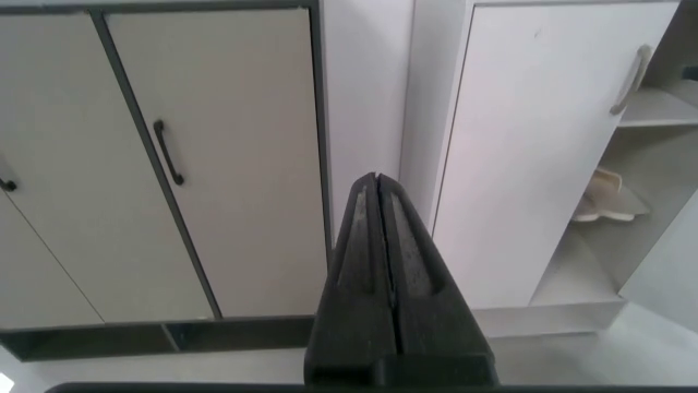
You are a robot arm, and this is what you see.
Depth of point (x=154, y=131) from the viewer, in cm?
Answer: 47.7 centimetres.
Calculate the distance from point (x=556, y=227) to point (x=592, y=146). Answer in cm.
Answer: 16.4 centimetres.
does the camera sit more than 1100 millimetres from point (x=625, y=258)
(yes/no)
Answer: No.
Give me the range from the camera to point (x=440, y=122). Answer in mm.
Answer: 529 millimetres.
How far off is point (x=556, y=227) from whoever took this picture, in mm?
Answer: 635 millimetres.
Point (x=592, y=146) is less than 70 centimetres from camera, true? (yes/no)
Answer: Yes.
